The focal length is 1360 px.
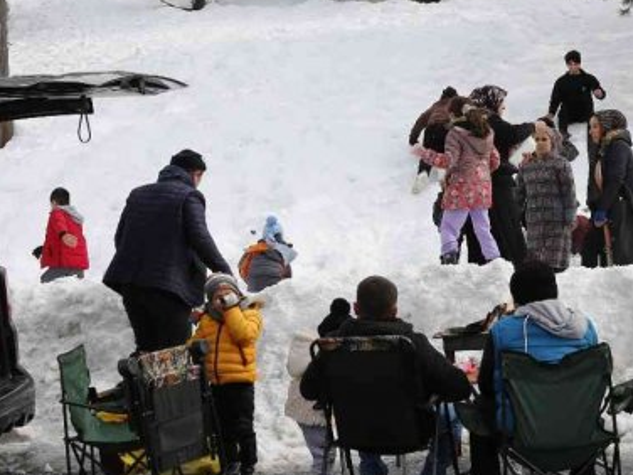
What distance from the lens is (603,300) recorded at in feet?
30.4

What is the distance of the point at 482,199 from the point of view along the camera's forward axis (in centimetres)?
1172

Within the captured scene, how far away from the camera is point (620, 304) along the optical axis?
9234mm

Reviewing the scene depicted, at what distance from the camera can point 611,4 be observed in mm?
28895

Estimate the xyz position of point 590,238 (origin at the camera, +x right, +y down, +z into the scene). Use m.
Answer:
(2.34, 0.01, 11.55)

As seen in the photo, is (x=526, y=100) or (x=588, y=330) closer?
(x=588, y=330)

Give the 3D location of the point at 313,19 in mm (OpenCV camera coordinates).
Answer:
(-49, -4776, 29773)

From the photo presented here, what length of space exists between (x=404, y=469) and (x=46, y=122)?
17.8m

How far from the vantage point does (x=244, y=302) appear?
7.43 metres

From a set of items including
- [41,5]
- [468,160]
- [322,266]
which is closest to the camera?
[468,160]

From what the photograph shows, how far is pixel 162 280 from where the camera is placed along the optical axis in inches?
315

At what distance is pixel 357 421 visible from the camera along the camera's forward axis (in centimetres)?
649

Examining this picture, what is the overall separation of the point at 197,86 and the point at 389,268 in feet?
50.4

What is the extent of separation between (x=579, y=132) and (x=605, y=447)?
13671mm

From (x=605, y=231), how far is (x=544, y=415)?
17.4ft

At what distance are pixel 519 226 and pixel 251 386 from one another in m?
5.30

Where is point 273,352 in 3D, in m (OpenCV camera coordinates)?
(-0.29, 0.78, 9.16)

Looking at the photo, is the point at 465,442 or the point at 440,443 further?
the point at 465,442

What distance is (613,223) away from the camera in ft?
36.8

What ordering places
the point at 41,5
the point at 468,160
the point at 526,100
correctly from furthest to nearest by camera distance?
1. the point at 41,5
2. the point at 526,100
3. the point at 468,160

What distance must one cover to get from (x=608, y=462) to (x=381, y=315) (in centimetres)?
157

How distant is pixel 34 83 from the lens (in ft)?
23.7

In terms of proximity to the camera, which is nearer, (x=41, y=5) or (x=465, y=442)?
(x=465, y=442)
